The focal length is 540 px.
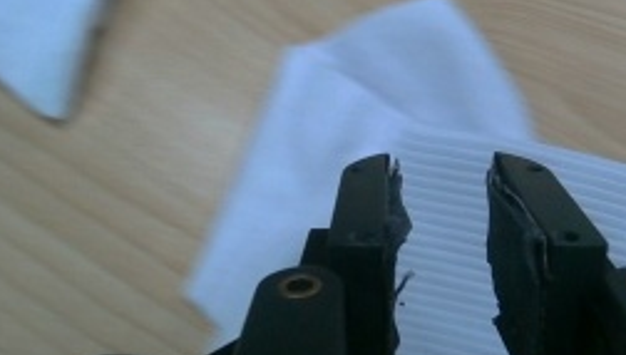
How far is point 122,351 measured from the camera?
170 mm

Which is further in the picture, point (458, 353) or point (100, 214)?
point (100, 214)

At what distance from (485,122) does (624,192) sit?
0.163 feet

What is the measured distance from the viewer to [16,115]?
0.694 ft

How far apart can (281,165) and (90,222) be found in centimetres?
6.4

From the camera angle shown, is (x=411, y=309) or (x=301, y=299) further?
(x=411, y=309)

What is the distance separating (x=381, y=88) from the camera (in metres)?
0.189

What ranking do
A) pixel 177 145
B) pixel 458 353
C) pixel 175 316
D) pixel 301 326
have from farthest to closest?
1. pixel 177 145
2. pixel 175 316
3. pixel 458 353
4. pixel 301 326

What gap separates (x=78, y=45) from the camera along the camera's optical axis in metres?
0.218

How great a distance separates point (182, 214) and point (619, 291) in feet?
0.475

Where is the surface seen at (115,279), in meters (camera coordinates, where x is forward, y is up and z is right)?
(0.179, -0.031, -0.060)

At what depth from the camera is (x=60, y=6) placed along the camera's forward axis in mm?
217

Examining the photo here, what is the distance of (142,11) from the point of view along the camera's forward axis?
22.1 cm

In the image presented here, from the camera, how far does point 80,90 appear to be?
0.211 meters

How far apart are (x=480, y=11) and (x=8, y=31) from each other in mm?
172

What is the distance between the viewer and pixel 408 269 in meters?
0.162

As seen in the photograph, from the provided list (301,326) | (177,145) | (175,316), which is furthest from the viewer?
(177,145)

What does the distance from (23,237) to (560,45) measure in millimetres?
193

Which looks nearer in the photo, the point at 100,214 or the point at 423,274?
the point at 423,274

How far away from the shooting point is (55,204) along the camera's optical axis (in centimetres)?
19.4

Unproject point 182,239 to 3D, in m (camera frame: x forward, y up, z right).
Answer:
(0.180, -0.020, -0.040)

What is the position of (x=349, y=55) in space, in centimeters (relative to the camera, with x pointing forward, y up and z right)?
(19.6, 4.4, 1.4)
